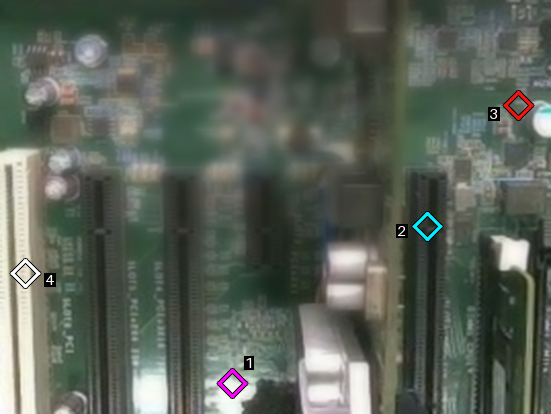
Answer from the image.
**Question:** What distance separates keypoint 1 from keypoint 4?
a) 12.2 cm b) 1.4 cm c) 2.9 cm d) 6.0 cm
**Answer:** d

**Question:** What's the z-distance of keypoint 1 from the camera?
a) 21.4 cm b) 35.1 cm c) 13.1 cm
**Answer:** a

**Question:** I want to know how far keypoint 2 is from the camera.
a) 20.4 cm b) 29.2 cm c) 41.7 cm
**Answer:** a

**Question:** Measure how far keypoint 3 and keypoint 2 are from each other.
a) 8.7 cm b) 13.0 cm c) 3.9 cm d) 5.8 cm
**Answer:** c

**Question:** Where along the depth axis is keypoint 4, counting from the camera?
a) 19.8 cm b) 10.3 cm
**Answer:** a

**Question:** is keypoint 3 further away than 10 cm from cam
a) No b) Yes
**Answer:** b

